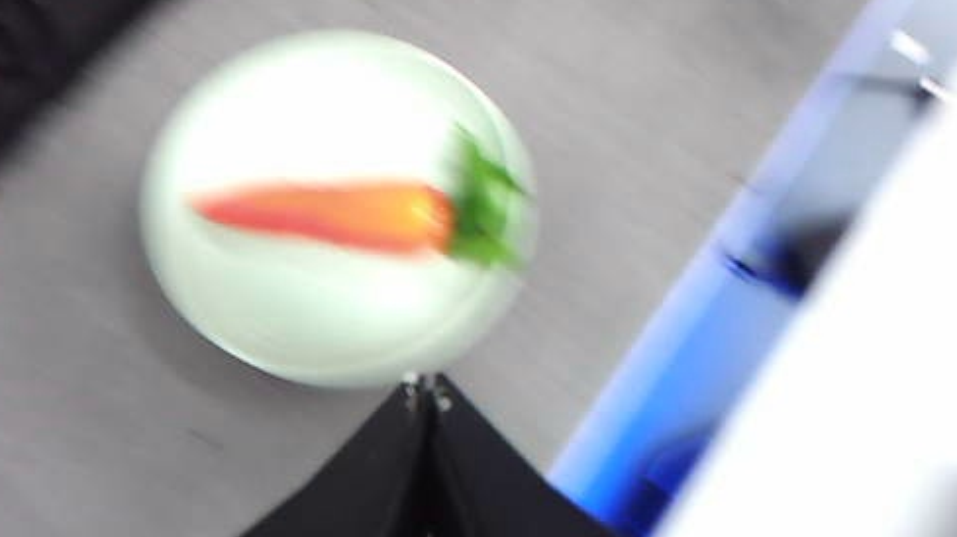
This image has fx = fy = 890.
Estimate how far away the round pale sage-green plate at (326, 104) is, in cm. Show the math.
Real size ~ 20.5 cm
Opposite edges: (338, 32), (338, 385)
Apparent size = 385 - 32 = 353 px
Depth = focal length * real size / apparent size = 890 * 20.5 / 353 = 51.7 cm
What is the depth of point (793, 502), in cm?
42.4
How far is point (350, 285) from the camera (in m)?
0.481
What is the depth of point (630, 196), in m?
0.495
